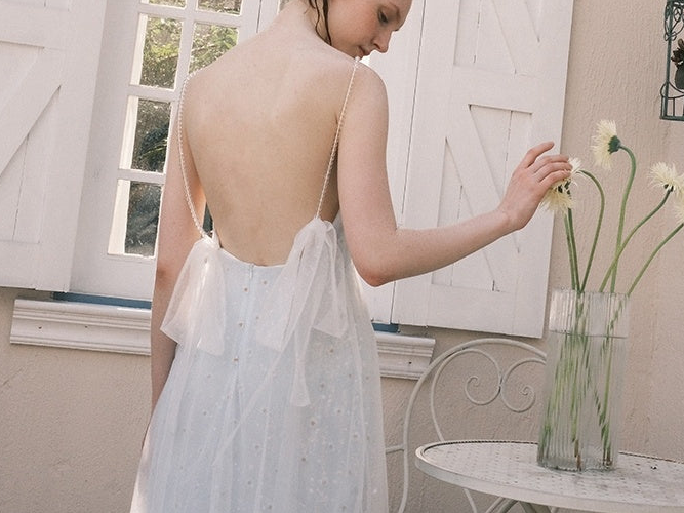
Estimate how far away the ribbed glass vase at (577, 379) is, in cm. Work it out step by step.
Opposite edges: (591, 292), (576, 471)
Actual size ≈ 32.8 cm
Size in pixels = √((591 - 576)² + (471 - 292)²) = 180 px
Focal length ≈ 1190 px
Depth = focal length × actual size / size in pixels = 1190 × 32.8 / 180 = 216.8 cm
